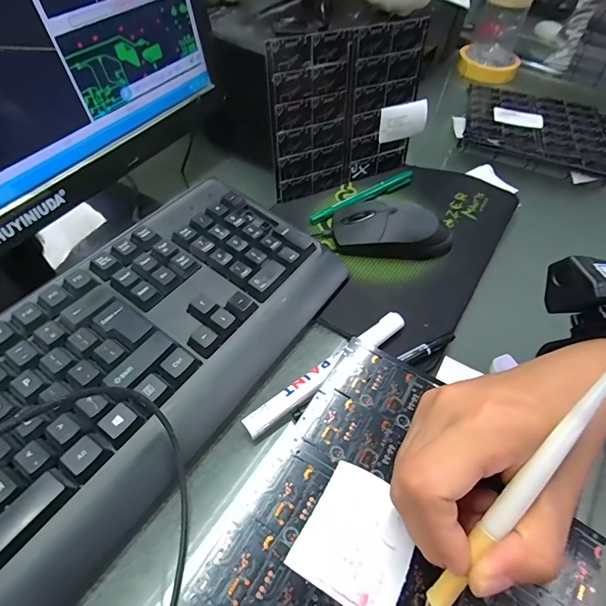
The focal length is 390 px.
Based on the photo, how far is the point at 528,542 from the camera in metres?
0.154

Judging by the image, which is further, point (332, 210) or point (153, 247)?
point (332, 210)

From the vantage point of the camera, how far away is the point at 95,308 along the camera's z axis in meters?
0.268

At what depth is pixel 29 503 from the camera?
0.205 metres

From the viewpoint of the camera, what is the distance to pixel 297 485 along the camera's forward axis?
207 mm

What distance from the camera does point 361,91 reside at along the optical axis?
14.52 inches

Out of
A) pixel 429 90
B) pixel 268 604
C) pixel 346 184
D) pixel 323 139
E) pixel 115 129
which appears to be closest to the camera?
pixel 268 604

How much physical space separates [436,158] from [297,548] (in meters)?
0.688

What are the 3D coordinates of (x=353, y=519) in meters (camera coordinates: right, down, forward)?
(0.025, 0.106, 0.193)

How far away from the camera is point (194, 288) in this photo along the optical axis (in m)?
0.299

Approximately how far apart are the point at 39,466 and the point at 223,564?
11.5 centimetres

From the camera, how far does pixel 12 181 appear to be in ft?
0.862

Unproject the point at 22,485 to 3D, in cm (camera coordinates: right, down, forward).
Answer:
(-14.9, 9.7, 20.8)

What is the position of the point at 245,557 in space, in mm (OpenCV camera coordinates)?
(-27, 120, 185)

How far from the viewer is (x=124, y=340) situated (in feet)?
0.852

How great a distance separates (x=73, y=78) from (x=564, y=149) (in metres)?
0.491

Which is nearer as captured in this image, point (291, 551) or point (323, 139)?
point (291, 551)

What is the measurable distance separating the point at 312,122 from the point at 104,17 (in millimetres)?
176

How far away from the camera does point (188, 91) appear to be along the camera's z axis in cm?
35.0

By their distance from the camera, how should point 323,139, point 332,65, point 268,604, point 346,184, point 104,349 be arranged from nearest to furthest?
point 268,604 < point 104,349 < point 332,65 < point 323,139 < point 346,184

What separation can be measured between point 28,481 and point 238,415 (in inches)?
4.74

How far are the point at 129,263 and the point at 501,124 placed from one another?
1.486ft

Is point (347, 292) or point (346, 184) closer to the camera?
point (347, 292)
